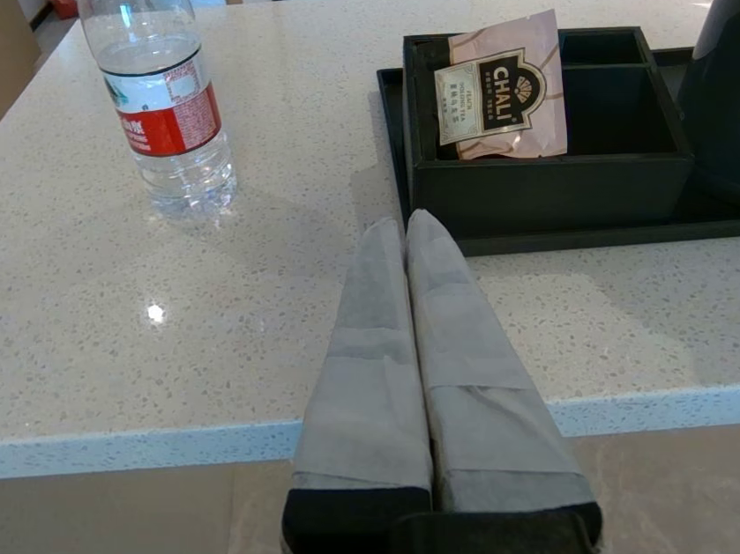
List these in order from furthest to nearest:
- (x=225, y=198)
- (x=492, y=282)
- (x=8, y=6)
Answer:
(x=8, y=6)
(x=225, y=198)
(x=492, y=282)

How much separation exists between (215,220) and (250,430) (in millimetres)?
169

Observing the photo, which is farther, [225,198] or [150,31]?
[225,198]

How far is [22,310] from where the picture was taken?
35.6 centimetres

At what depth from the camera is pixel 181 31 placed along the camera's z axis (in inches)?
12.69

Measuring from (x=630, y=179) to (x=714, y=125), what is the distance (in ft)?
0.274

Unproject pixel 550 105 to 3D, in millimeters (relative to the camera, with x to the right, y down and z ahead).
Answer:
(106, -101, 341)

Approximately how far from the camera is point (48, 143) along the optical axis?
49.3cm

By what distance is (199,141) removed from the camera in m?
0.365

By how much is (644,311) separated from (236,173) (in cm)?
30.3

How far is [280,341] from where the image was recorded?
333mm

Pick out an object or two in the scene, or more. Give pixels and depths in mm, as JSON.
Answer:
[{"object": "bottle", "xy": [163, 94], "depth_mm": 333}]

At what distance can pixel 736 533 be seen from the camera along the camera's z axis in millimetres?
1131

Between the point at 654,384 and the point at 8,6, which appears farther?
the point at 8,6

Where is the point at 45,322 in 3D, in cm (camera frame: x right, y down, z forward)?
(-20.2, 2.9, 34.9)

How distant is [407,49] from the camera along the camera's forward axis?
391 millimetres

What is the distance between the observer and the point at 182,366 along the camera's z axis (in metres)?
0.324

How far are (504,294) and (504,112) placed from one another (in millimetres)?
111
